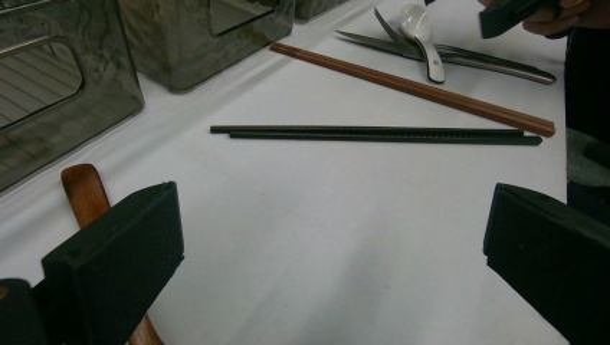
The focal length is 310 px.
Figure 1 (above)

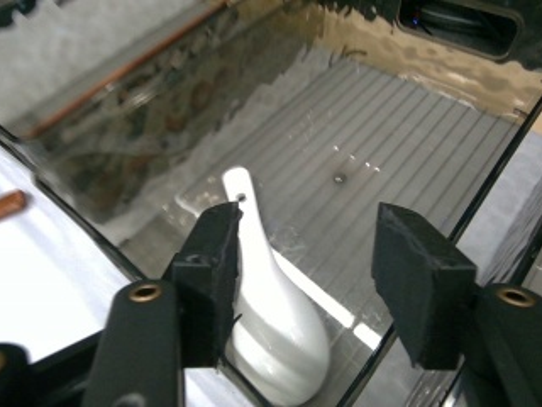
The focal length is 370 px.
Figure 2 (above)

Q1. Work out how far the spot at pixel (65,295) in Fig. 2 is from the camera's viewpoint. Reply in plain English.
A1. Close to 20.6 cm.

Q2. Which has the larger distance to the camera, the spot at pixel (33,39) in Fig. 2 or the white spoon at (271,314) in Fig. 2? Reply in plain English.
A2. The farther one is the spot at pixel (33,39) in Fig. 2.

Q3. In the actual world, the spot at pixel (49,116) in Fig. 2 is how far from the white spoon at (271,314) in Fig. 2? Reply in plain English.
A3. I'd say 25.5 cm.

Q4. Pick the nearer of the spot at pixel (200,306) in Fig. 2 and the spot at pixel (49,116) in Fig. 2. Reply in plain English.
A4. The closer one is the spot at pixel (200,306) in Fig. 2.

